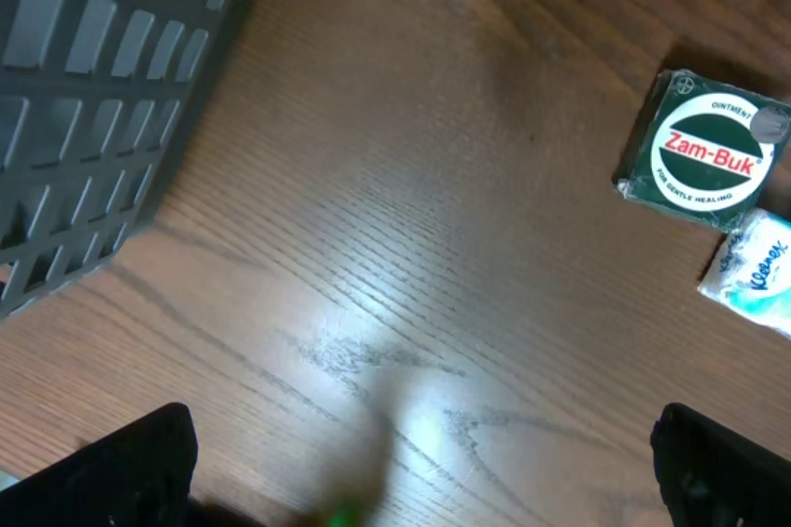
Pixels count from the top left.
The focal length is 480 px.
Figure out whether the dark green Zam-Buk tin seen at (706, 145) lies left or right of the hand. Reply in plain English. My answer: right.
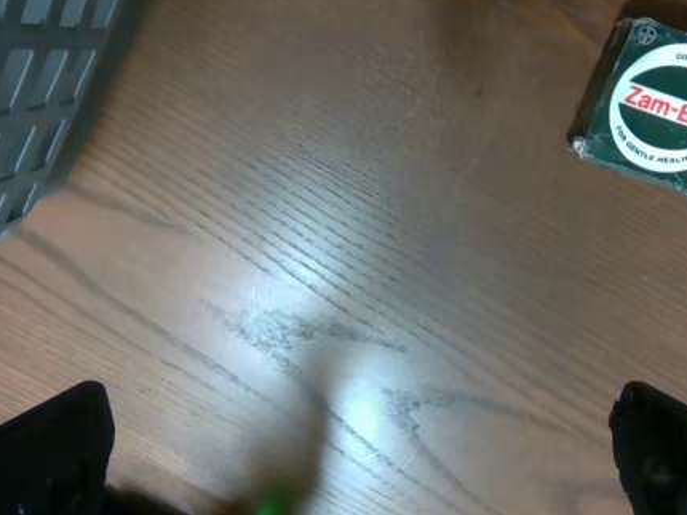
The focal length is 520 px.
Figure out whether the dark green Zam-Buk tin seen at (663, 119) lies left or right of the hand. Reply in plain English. My answer: right.
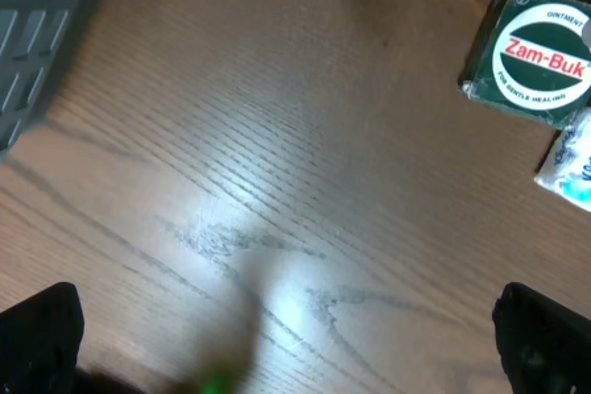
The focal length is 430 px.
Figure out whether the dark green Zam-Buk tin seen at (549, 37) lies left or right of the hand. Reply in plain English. My answer: right.
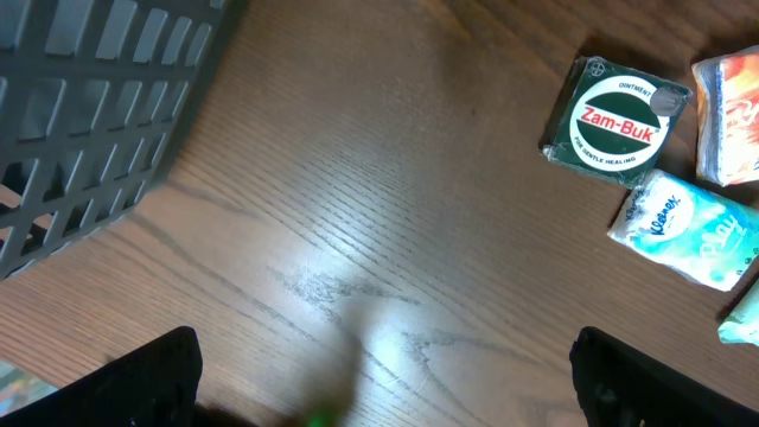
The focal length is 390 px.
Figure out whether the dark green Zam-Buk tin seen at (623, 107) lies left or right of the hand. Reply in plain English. My answer: right.
